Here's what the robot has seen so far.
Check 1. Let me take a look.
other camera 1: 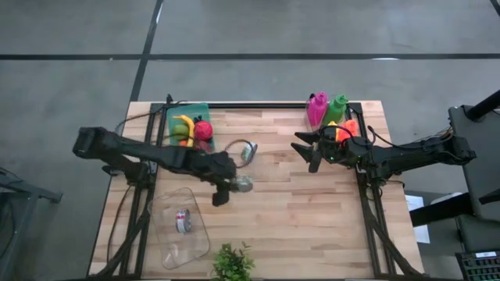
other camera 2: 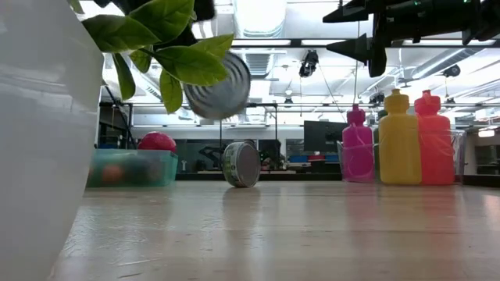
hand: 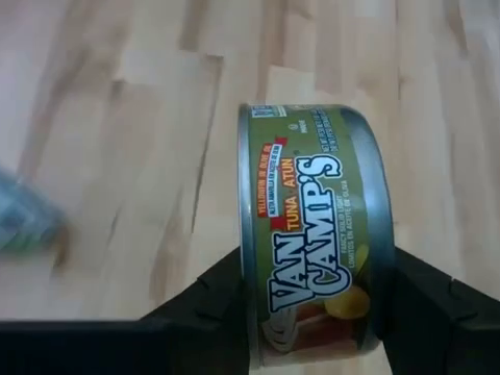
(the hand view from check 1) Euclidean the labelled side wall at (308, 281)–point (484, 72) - 401 mm
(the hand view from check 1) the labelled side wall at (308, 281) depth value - 77 mm
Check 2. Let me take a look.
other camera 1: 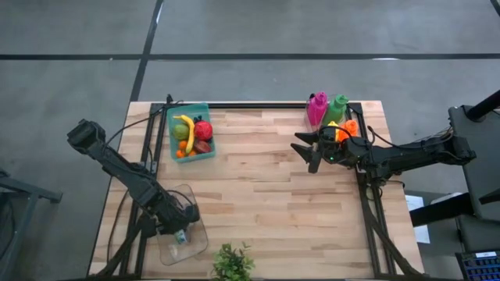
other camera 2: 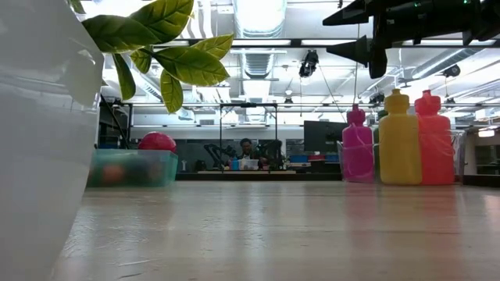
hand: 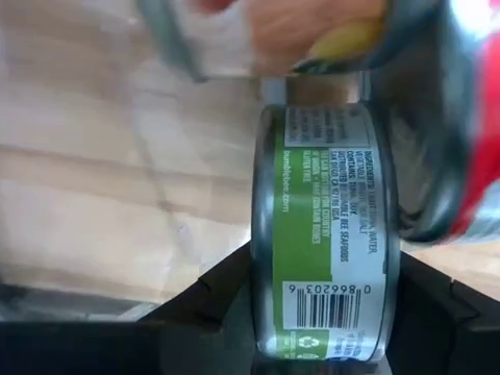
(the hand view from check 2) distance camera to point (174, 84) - 140 mm
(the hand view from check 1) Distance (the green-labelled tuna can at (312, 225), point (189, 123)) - 237 mm
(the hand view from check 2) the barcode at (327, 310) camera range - 74 mm
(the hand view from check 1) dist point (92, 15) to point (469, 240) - 400 mm
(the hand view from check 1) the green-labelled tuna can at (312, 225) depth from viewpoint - 78 mm
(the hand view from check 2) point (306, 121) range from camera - 84 mm
